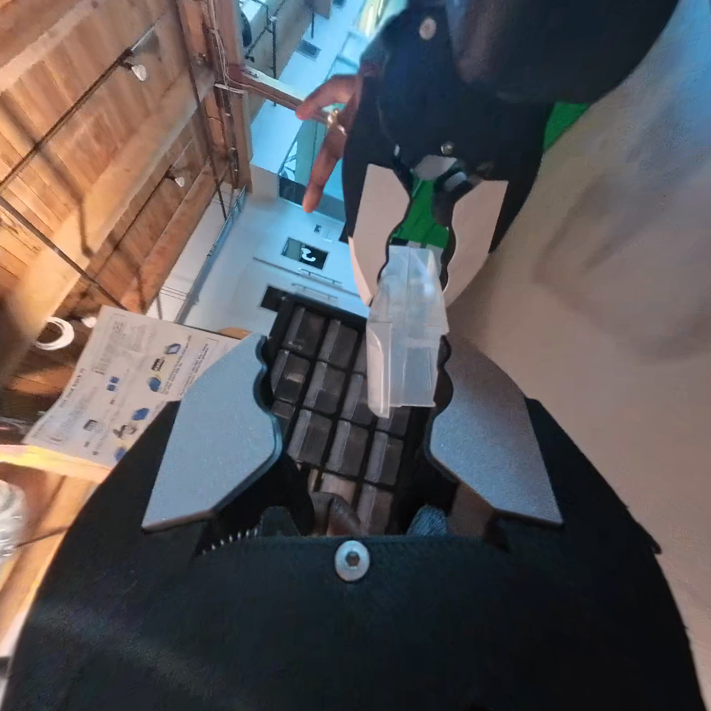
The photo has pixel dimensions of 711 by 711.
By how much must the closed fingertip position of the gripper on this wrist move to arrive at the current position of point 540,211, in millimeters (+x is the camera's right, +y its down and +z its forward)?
(178, -128, 141)

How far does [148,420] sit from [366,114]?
0.603m

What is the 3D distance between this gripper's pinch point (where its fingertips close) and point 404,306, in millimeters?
36

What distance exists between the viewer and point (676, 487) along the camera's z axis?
12.4cm

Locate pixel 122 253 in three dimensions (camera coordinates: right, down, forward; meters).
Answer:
(-2.897, -1.261, 3.701)

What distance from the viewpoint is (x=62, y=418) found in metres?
0.547

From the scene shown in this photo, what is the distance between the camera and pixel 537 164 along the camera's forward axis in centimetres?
15.2

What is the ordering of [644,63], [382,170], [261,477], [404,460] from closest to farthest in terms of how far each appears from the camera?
[261,477] < [382,170] < [644,63] < [404,460]

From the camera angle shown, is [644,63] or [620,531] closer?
[620,531]

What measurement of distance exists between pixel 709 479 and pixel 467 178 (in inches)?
6.79

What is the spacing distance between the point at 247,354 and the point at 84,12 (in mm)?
3752

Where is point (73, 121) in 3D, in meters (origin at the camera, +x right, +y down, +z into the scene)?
(-2.469, -2.051, 2.616)

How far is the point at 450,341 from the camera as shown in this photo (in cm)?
11.6

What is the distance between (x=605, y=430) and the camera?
0.523ft

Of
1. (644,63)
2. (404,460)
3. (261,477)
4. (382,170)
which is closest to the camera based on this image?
(261,477)

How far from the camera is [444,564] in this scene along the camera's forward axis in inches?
1.92

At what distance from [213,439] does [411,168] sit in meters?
0.157

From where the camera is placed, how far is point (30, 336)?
8.229ft

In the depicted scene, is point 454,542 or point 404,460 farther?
point 404,460

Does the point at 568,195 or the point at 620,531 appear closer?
the point at 620,531

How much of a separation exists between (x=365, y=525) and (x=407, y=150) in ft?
1.103

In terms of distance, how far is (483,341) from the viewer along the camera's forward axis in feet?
1.006

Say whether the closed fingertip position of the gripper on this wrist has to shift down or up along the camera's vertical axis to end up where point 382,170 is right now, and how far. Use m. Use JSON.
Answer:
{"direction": "up", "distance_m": 0.086}

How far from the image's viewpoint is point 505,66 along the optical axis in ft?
0.219

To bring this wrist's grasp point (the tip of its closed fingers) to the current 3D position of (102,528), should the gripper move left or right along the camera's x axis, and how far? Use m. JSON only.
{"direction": "left", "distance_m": 0.048}

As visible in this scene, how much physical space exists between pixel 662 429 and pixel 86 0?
389.5 cm

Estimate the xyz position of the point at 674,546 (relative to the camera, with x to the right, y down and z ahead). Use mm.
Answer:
(127, 76, 119)
